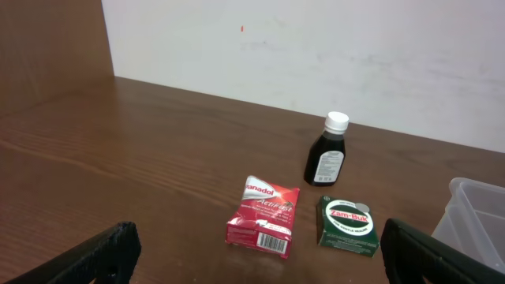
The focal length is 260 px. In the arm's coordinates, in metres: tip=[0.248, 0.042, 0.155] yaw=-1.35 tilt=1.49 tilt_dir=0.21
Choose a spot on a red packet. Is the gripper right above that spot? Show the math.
Red packet: pixel (262, 217)
Spot straight below the gripper: below the picture
Gap right in the picture ≈ 0.026 m
Gap up in the picture ≈ 0.129 m
Picture right, in the arm's axes = (cos(yaw), sin(yaw)) = (cos(-1.35), sin(-1.35)) = (0.219, -0.976)
Picture up, in the arm's axes = (-sin(yaw), cos(yaw)) = (0.976, 0.219)
Move = gap right × picture right + gap up × picture up = 0.026 × (0.219, -0.976) + 0.129 × (0.976, 0.219) = (0.132, 0.003) m
New position = tip + move = (0.248, 0.042) + (0.132, 0.003) = (0.380, 0.045) m
Distance to move = √(0.132² + 0.003²) = 0.132 m
Lined up (within 0.02 m)? 0.132 ≥ 0.02, so no
